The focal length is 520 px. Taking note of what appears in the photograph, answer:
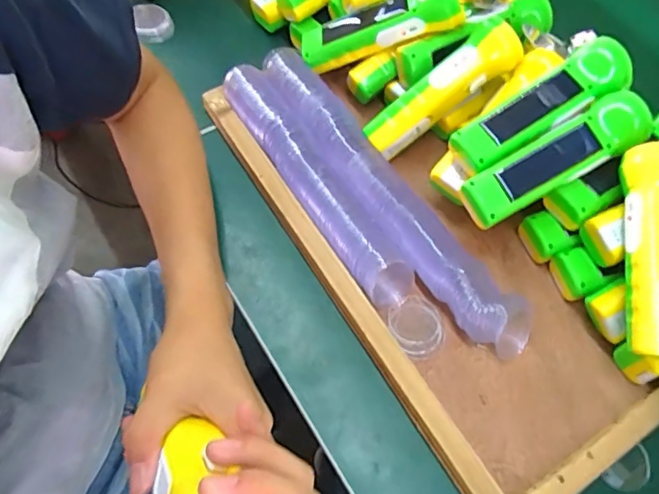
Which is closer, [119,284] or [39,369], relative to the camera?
[39,369]

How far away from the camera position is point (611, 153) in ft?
1.374

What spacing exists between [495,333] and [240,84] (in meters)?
0.342

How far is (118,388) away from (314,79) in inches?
14.12

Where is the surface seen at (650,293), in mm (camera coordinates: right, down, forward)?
(238, 34, 370)

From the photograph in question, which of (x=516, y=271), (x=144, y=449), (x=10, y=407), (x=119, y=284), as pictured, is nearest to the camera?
(x=144, y=449)

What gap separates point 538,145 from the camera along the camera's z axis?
424 mm

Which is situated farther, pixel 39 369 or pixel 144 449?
pixel 39 369

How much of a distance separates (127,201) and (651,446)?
122.6 cm

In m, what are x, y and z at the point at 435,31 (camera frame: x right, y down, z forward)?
(0.102, -0.208, 0.494)

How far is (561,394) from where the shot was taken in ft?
1.361

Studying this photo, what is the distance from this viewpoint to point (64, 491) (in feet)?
1.464

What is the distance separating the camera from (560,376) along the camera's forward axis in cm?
42.3

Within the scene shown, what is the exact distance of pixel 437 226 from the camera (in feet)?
1.479

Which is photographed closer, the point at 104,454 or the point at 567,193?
the point at 567,193

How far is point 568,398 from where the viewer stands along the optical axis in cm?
41.3

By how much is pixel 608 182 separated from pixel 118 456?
0.510m

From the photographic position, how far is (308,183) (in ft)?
1.576

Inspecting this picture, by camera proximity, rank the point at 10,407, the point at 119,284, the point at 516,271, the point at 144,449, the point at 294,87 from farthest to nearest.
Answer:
the point at 119,284 → the point at 294,87 → the point at 516,271 → the point at 10,407 → the point at 144,449

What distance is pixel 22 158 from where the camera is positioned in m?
0.341

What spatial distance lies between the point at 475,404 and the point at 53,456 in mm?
347

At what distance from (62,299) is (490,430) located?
397 millimetres

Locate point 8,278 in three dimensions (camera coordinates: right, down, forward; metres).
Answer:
(-0.187, 0.019, 0.312)
